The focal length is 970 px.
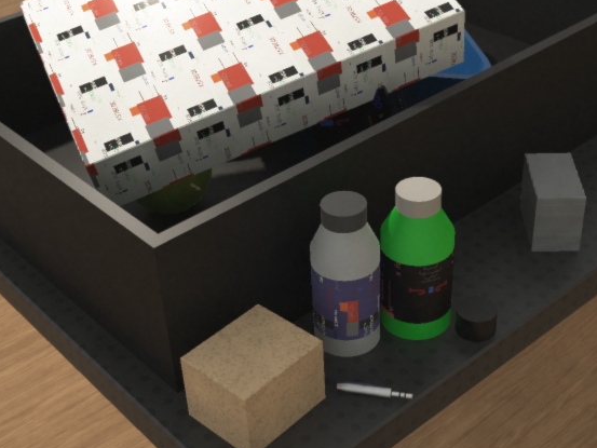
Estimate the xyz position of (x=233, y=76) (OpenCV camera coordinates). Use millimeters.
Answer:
(-48, -110, 721)

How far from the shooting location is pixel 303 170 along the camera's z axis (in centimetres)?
64.5

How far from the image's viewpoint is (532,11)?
103.8cm

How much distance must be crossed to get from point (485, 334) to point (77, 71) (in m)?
0.362

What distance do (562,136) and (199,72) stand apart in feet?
1.101

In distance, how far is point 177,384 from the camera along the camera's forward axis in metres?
0.645

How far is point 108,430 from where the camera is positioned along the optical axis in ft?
4.881

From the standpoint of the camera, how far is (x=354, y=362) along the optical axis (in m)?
0.665

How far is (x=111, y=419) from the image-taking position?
1506mm

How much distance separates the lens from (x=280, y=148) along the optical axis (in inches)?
35.51

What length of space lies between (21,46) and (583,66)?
0.508 m

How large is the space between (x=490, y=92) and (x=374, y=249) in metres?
0.196

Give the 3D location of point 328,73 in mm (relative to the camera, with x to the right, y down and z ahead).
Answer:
(22, -111, 720)

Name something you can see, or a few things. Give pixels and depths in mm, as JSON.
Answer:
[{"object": "bottle", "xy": [417, 262], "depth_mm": 642}, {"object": "box", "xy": [254, 379], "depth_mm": 584}]

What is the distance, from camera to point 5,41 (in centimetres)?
89.2
